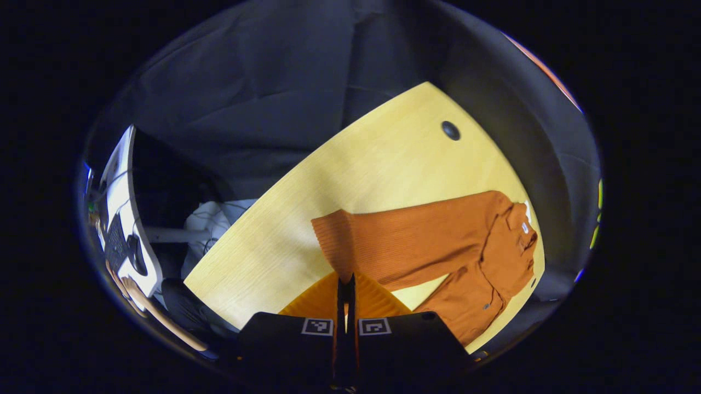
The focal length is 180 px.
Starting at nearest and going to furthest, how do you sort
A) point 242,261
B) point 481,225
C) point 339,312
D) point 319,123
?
1. point 339,312
2. point 242,261
3. point 481,225
4. point 319,123

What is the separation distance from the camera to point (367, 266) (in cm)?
22.9

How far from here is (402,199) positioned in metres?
0.262

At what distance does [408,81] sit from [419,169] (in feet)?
1.239

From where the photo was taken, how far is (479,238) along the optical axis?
0.907ft

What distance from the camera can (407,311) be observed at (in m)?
0.078

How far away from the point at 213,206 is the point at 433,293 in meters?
1.114

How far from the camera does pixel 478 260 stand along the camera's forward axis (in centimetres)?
26.6

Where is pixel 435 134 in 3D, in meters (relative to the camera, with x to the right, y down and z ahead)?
(0.180, -0.159, 0.309)

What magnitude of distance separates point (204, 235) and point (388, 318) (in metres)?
1.092

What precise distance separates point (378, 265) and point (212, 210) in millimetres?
1019

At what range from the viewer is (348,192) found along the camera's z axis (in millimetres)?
250

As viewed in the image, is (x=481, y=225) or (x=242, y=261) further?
(x=481, y=225)

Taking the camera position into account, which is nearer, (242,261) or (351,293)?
(351,293)

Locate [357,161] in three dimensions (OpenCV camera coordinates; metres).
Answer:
(0.012, -0.070, 0.261)

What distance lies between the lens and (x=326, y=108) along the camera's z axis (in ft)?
1.745

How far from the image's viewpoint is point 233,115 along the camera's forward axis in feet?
1.422

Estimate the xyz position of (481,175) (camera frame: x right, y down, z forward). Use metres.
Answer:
(0.306, -0.069, 0.317)

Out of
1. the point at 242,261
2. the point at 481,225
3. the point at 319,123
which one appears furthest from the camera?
the point at 319,123

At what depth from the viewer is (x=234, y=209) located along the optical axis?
2.829 feet

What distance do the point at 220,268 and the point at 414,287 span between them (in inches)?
12.14

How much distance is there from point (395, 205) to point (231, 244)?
256 mm
